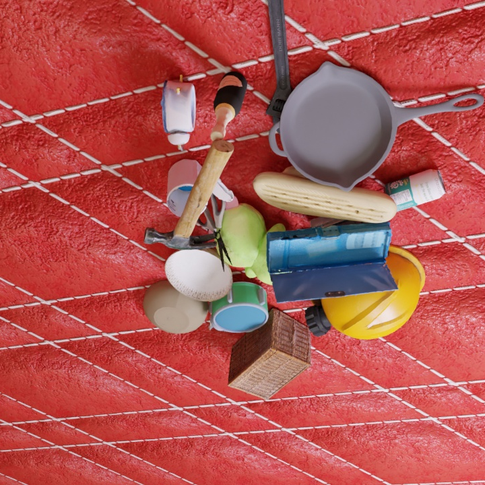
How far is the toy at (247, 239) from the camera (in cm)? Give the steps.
Opposite edges: (241, 204), (251, 278)
True span ≈ 14.8 cm
Span in the image = √((251 − 241)² + (278 − 204)²) = 75 px
Focal length ≈ 620 px
Distance from the camera = focal length × true span / span in the image = 620 × 14.8 / 75 = 122.3 cm
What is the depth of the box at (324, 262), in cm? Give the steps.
Opposite edges: (267, 264), (388, 252)
True span ≈ 22.1 cm
Span in the image = √((388 − 267)² + (264 − 252)²) = 122 px
Distance from the camera = focal length × true span / span in the image = 620 × 22.1 / 122 = 112.3 cm
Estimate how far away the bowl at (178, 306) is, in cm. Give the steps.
Opposite edges: (145, 291), (202, 324)
True span ≈ 15.0 cm
Span in the image = √((202 − 145)² + (324 − 291)²) = 66 px
Distance from the camera = focal length × true span / span in the image = 620 × 15.0 / 66 = 140.9 cm
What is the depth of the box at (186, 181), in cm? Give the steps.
Opposite edges: (166, 203), (238, 203)
True span ≈ 13.1 cm
Span in the image = 238 − 166 = 72 px
Distance from the camera = focal length × true span / span in the image = 620 × 13.1 / 72 = 112.8 cm
